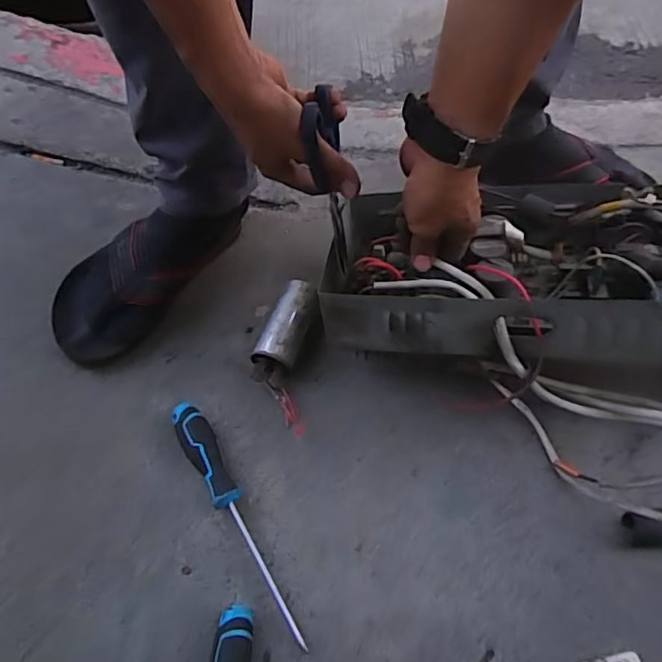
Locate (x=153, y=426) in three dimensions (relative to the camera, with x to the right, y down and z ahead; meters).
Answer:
(-0.186, 0.100, 0.574)

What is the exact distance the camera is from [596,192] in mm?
667

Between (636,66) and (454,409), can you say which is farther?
(636,66)

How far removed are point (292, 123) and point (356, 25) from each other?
0.77m

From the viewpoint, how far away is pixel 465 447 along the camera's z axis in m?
0.56

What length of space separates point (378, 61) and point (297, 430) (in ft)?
2.51

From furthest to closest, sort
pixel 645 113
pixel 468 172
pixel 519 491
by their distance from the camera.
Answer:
pixel 645 113 > pixel 519 491 > pixel 468 172

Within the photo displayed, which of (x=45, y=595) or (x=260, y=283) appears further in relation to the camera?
(x=260, y=283)

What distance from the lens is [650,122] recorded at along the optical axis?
2.670 ft

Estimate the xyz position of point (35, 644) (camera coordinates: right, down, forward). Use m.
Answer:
(-0.256, 0.271, 0.470)

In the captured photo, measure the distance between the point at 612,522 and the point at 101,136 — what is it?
2.397 feet

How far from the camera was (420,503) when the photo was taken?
531mm

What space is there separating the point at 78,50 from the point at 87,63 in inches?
0.95

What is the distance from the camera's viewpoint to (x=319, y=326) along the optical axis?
604 millimetres

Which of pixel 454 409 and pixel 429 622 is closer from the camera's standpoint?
pixel 429 622

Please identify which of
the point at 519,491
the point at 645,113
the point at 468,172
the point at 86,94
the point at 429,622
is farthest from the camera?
the point at 645,113

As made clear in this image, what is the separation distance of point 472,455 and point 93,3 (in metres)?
0.53

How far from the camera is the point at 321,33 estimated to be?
1066 millimetres

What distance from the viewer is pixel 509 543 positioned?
50.8 cm

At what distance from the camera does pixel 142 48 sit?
47.1cm

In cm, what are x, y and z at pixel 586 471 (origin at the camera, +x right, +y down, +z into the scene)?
(25.4, 14.0, 53.9)

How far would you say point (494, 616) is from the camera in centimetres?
47.9

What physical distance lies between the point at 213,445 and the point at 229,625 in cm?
16.3
